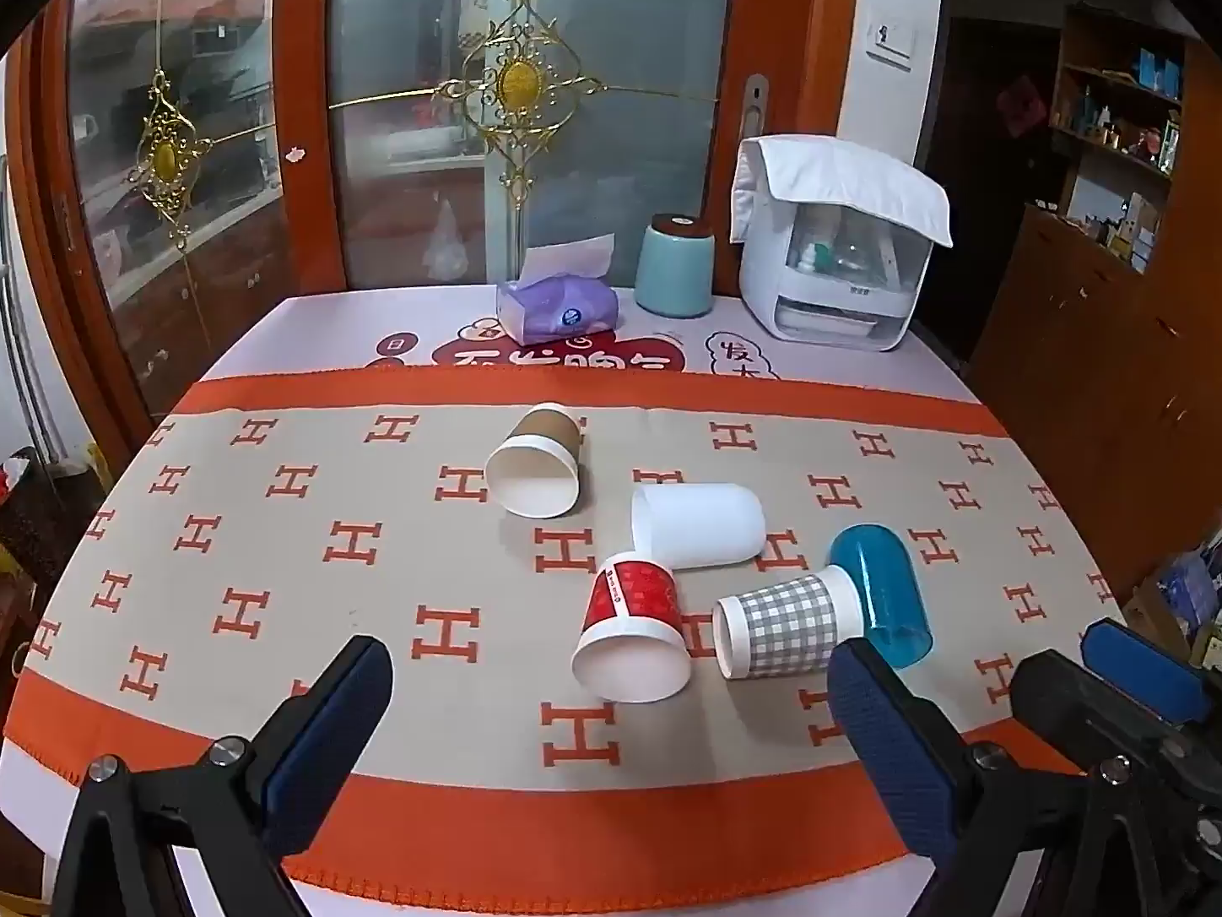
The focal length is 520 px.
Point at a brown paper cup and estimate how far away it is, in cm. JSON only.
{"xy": [532, 469], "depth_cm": 40.3}
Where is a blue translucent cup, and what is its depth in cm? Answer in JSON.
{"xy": [870, 553], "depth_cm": 34.5}
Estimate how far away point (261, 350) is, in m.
0.61
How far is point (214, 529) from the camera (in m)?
0.38
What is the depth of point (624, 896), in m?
0.22
